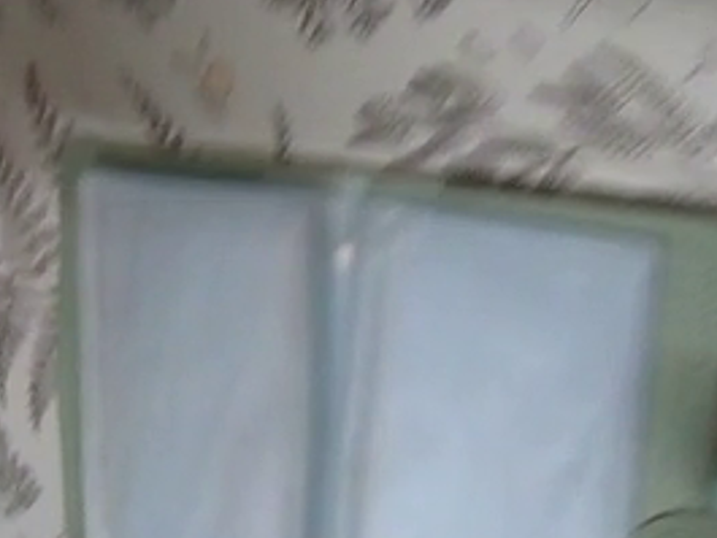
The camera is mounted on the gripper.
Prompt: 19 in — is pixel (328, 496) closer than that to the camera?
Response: Yes.

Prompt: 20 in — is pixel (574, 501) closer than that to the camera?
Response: Yes.

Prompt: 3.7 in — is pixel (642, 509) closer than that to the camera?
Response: No.

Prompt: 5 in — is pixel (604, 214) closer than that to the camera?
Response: No.

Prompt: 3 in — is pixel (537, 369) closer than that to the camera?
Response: No.

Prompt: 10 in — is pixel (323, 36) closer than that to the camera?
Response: Yes.

